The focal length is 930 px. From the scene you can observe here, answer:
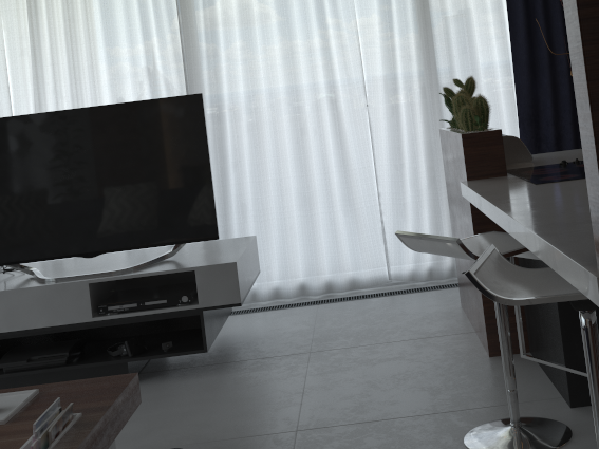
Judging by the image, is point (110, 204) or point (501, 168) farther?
point (110, 204)

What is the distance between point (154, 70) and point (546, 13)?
2456 millimetres

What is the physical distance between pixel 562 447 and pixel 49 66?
4096 millimetres

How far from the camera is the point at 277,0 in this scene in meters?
5.67

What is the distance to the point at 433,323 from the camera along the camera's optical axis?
15.8ft

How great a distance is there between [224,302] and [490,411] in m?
1.41

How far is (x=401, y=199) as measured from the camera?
576cm

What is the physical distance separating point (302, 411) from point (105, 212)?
4.79 feet

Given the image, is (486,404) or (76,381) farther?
(486,404)

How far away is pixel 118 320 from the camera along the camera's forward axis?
4.41 metres

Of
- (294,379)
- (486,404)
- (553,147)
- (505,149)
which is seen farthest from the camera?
(553,147)

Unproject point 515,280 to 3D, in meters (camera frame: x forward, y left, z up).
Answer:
(2.47, -0.56, -0.15)

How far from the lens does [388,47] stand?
5.63m

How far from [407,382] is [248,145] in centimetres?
235

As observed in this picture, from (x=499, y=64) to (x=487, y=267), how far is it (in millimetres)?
3514

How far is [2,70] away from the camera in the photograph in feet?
19.2

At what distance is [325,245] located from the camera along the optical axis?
5.89 metres

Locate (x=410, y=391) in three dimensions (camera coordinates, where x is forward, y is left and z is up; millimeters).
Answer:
(3805, -440, -648)

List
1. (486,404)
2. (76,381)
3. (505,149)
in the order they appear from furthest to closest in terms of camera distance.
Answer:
(505,149) > (486,404) > (76,381)

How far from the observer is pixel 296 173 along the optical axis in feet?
19.1

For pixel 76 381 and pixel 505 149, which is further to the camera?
pixel 505 149

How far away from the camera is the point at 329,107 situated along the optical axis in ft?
18.9

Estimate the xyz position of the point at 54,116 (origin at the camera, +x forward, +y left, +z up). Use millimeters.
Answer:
(4517, 1171, 517)
